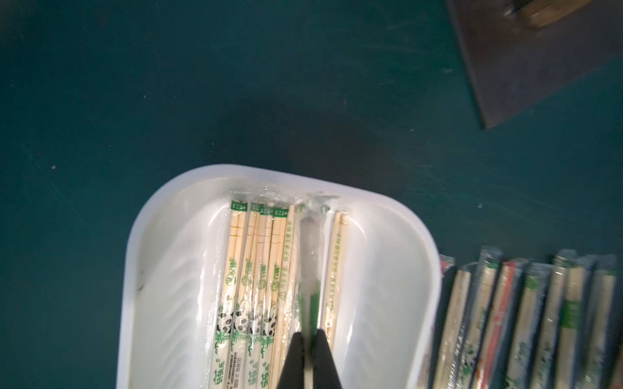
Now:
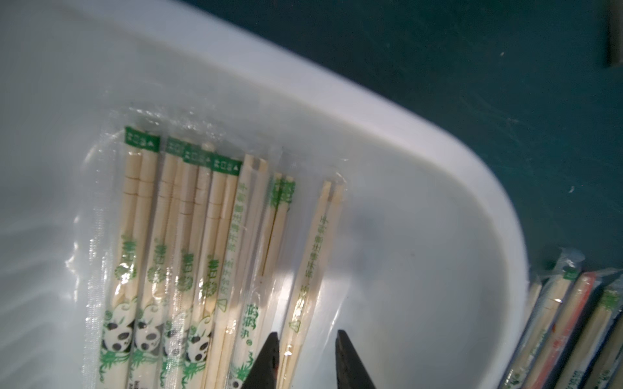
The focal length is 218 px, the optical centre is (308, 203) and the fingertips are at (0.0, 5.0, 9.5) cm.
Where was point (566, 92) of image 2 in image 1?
[459, 146]
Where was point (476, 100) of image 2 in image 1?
[401, 156]
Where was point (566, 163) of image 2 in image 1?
[471, 188]
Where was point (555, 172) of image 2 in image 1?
[465, 194]
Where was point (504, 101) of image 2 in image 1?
[419, 155]
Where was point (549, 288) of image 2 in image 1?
[480, 275]
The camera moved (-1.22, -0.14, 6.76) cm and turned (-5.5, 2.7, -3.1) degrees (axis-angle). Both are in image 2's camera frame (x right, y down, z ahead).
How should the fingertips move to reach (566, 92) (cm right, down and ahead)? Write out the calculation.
In image 1: (459, 146)
Lens distortion: small
With the camera's turn undone = (459, 146) rotated by (5.5, -2.7, 3.1) degrees = (452, 133)
Disparity in x = 452 - 566 = -114 px
Pixels from centre = 452 - 308 = 144 px
Depth = (focal length · move right - pixels from centre · move ahead) / disparity = (218 · (-1.22) - 144 · 6.76) / (-114) = (-265.96 - 973.44) / (-114) = -1239.4 / (-114) = 10.9 cm
Right of the camera ≈ 12.9 cm
Down from the camera ≈ -5.3 cm
From the fingertips = (right, down, depth) - fingertips = (12.9, -5.3, 10.9) - (0.0, 5.0, 9.5) = (12.9, -10.3, 1.4) cm
Between the fingers? no
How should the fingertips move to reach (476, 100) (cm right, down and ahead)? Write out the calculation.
In image 1: (401, 156)
Lens distortion: small
With the camera's turn undone = (401, 156) rotated by (5.5, -2.7, 3.1) degrees = (394, 140)
Disparity in x = 394 - 476 = -82 px
Pixels from centre = 394 - 308 = 86 px
Depth = (focal length · move right - pixels from centre · move ahead) / disparity = (218 · (-1.22) - 86 · 6.76) / (-82) = (-265.96 - 581.36) / (-82) = -847.32 / (-82) = 10.3 cm
Right of the camera ≈ 8.0 cm
Down from the camera ≈ -4.6 cm
From the fingertips = (right, down, depth) - fingertips = (8.0, -4.6, 10.3) - (0.0, 5.0, 9.5) = (8.0, -9.6, 0.8) cm
Between the fingers? no
